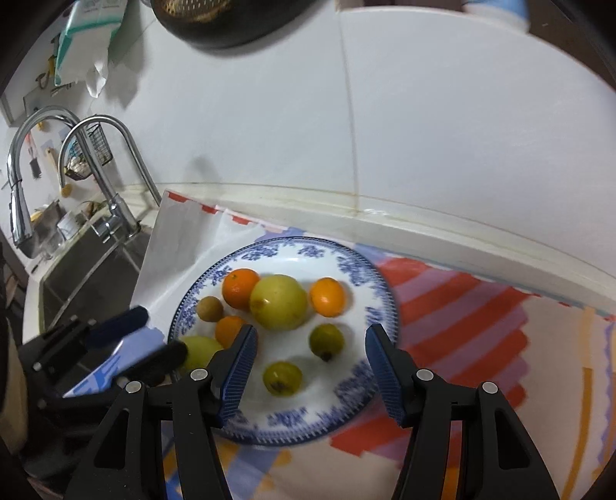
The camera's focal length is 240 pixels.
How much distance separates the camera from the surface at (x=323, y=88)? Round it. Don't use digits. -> Sixteen centimetres.
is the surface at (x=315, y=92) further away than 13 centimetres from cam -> Yes.
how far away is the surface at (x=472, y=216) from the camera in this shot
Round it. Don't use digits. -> Eighteen centimetres.
